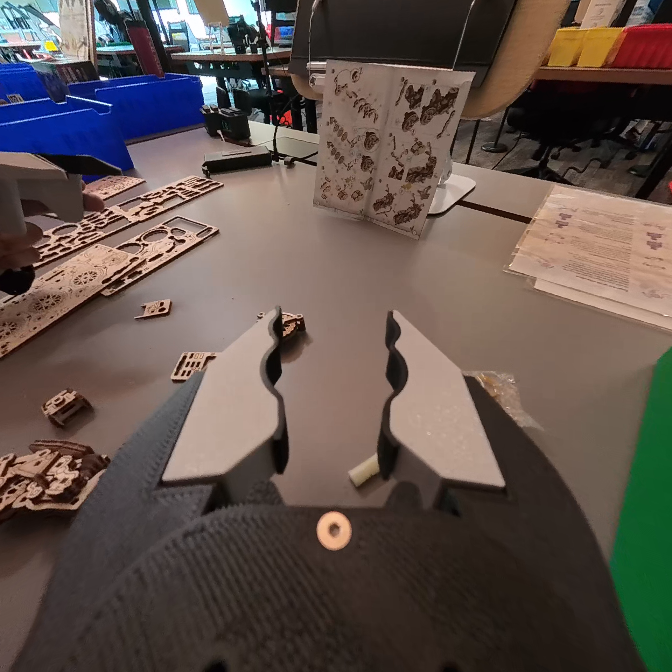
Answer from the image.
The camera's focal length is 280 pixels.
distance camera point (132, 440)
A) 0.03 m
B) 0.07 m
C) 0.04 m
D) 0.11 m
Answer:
B
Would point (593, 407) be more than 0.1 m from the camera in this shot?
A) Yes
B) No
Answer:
A
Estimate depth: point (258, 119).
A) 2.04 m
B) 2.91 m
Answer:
B
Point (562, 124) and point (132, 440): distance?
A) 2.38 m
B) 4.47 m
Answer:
A
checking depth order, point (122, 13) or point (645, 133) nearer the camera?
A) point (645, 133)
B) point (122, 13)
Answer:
A
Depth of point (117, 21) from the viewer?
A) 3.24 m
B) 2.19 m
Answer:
A
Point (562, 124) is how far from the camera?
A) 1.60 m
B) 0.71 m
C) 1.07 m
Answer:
A
